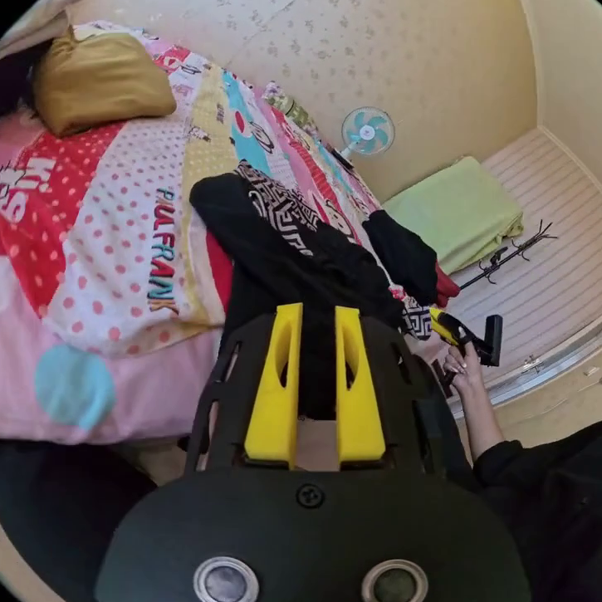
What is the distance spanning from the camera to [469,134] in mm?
1764

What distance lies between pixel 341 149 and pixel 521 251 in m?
2.041

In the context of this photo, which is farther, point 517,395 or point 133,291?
point 517,395

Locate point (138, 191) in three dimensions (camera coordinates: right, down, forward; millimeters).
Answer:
(-203, -136, 235)

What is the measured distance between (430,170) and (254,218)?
9.175 feet

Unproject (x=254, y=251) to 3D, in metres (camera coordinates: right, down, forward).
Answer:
(-0.056, -0.059, 0.274)

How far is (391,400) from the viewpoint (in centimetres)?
7.1

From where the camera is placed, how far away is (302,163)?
843mm

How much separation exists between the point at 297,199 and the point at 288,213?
0.464 feet

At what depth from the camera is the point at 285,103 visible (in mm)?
1207

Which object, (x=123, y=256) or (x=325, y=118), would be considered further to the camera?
(x=325, y=118)

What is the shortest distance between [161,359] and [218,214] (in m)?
0.186

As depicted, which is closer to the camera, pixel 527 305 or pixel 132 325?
pixel 132 325

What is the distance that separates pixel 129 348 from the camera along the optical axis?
0.156 m

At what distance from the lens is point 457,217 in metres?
2.005

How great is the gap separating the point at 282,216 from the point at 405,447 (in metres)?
0.389

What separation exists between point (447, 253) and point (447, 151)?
1.188 metres

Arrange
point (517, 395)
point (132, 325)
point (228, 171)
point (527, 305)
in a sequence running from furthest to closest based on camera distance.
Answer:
point (527, 305)
point (517, 395)
point (228, 171)
point (132, 325)

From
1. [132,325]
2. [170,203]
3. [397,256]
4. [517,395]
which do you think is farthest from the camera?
[517,395]

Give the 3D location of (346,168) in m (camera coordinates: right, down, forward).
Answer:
(0.324, -0.994, 1.588)

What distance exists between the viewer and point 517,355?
180.7 centimetres

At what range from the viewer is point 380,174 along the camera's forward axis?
214.0 centimetres

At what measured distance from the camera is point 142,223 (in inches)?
8.71
